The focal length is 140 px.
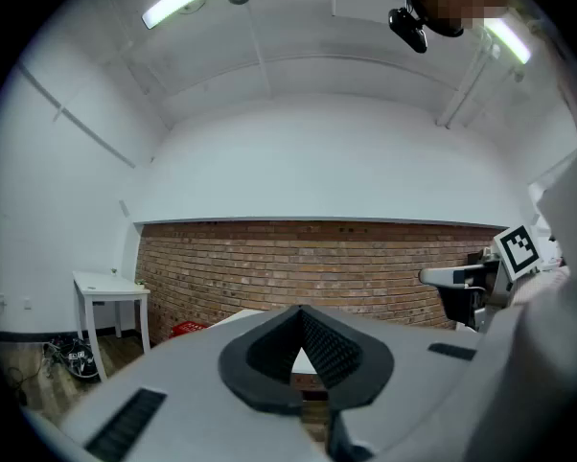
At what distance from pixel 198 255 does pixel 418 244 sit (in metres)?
1.849

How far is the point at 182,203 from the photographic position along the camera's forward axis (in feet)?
3.886

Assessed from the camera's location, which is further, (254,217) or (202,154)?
(202,154)

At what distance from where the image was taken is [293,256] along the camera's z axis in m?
1.045

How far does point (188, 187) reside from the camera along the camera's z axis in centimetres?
122.5

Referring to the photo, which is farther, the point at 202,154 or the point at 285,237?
the point at 202,154

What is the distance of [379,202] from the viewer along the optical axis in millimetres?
902

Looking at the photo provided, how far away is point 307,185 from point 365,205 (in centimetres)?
44.1

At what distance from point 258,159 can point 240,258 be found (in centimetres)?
84.0

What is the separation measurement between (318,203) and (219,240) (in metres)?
0.871

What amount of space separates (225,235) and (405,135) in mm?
1917

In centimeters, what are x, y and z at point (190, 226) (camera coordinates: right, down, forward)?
(-95.7, -4.1, 126.9)

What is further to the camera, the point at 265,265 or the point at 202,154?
the point at 202,154

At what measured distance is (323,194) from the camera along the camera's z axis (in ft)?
3.223

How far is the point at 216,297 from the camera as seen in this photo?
3.429 ft

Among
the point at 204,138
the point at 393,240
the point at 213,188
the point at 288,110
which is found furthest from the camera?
the point at 204,138

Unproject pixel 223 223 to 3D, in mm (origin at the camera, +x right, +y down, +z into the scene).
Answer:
(-565, -62, 1211)

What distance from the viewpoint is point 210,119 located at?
1509 millimetres

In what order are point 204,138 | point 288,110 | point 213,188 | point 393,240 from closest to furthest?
point 393,240 → point 213,188 → point 288,110 → point 204,138

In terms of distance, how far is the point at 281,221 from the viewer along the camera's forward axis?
1.131 meters

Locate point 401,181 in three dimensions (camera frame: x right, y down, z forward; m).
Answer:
(0.871, -0.387, 0.908)

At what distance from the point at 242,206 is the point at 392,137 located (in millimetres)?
1463

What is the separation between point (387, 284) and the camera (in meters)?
0.877
